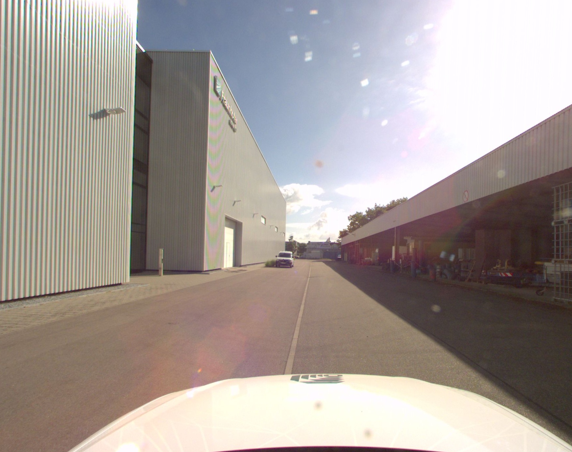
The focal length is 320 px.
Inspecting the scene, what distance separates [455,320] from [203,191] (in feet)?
58.8

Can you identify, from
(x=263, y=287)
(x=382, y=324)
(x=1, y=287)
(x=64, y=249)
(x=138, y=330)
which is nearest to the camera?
(x=138, y=330)

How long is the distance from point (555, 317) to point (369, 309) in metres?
4.33

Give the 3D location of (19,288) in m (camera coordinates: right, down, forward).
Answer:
(-6.39, 1.52, 8.17)

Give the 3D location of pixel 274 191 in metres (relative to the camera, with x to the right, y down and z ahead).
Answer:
(-1.74, -5.80, 57.69)

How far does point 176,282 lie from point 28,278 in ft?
22.2

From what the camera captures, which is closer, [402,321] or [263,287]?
[402,321]

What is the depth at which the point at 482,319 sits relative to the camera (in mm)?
6776

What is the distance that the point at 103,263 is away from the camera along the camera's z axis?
11.2m

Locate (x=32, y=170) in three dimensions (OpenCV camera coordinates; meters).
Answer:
(-6.29, -1.32, 8.68)

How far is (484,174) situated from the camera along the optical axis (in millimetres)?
13046

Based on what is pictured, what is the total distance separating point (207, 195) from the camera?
21918 mm

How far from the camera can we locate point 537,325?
6.09 m

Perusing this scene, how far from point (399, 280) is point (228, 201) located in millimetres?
15349

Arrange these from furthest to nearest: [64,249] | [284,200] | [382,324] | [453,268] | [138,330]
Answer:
[284,200] > [453,268] > [64,249] > [382,324] > [138,330]

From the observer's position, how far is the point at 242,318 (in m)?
7.26

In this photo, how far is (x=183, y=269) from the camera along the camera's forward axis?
69.8ft

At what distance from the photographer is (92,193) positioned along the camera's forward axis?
10.8 m

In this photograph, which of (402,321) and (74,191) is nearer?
(402,321)

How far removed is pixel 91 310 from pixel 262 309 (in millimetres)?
3959

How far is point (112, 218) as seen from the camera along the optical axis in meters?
11.8

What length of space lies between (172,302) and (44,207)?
159 inches

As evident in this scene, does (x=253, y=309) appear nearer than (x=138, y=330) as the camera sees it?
No
